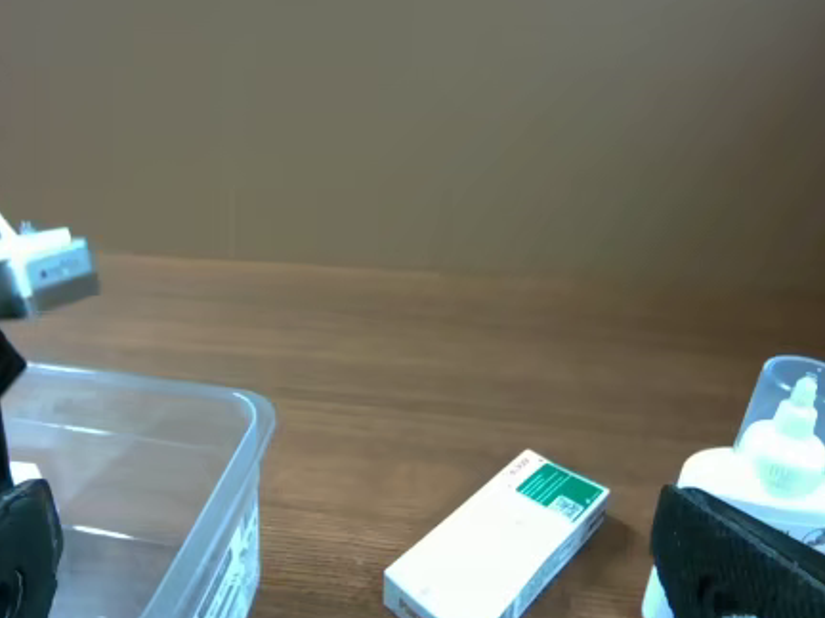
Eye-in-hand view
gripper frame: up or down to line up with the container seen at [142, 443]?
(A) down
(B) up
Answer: (A) down
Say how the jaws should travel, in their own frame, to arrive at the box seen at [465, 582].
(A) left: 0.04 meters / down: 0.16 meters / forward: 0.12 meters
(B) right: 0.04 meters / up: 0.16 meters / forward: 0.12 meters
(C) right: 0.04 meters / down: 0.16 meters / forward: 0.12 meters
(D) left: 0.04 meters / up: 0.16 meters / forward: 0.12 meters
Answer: (C) right: 0.04 meters / down: 0.16 meters / forward: 0.12 meters
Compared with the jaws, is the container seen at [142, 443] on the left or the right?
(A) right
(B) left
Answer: (B) left
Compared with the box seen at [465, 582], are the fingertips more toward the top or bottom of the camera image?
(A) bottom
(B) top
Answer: (B) top
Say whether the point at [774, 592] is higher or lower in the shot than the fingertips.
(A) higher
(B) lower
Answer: (B) lower
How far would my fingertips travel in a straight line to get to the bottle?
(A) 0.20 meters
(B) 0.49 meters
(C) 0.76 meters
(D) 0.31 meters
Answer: (A) 0.20 meters
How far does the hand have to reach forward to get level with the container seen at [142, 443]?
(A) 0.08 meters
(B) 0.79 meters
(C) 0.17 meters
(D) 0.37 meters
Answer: (C) 0.17 meters
